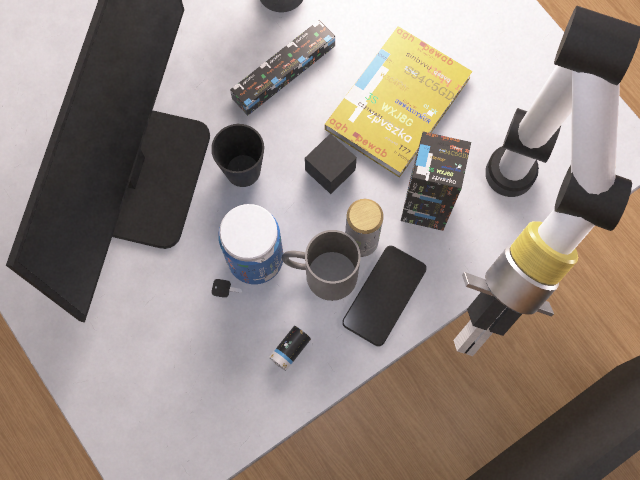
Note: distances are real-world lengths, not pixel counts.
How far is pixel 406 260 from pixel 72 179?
0.536 meters

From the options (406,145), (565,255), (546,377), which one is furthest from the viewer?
(546,377)

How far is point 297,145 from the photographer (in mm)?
1486

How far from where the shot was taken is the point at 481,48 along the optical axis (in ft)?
5.029

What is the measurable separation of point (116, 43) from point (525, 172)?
0.635 metres

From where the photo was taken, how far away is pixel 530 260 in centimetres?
104.5

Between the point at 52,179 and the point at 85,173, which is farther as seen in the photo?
the point at 85,173

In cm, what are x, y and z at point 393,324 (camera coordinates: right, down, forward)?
(11.2, 12.8, 139.5)

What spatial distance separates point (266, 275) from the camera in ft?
4.533

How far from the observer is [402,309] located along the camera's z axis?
1.402 m

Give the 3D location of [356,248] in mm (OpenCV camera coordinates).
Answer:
(53, 12, 1324)

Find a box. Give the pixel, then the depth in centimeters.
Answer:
(283,67), 148.4 centimeters

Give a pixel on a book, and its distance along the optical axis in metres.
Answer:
[398,100], 1.482 metres

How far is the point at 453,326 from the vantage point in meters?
2.293

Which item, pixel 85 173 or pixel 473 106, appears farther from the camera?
pixel 473 106

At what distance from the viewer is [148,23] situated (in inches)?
50.96

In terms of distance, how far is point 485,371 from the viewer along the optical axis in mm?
2261

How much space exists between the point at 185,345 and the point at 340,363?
9.33 inches

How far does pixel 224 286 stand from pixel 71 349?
0.250m
